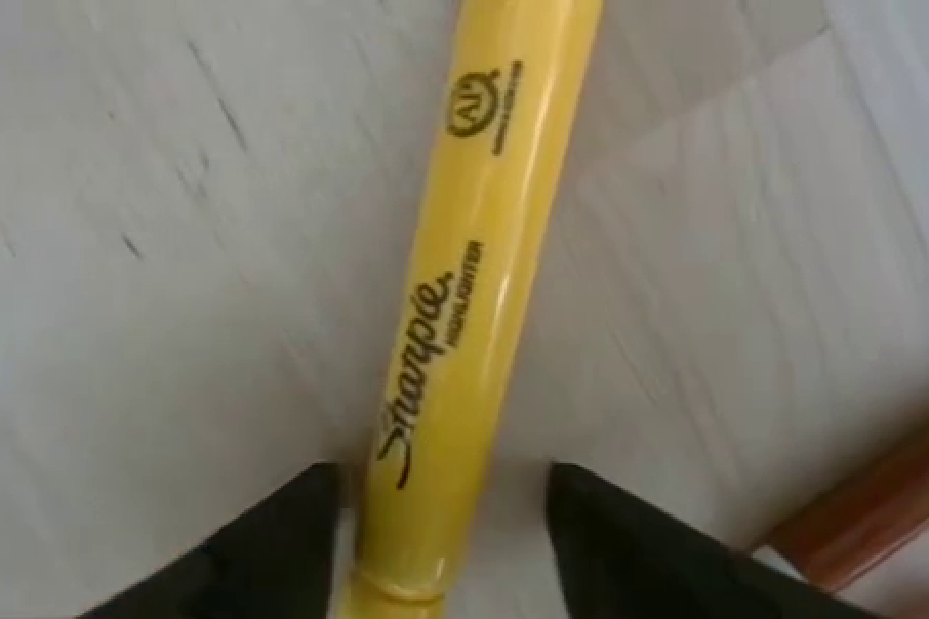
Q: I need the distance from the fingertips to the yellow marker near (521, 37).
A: 6.7 cm
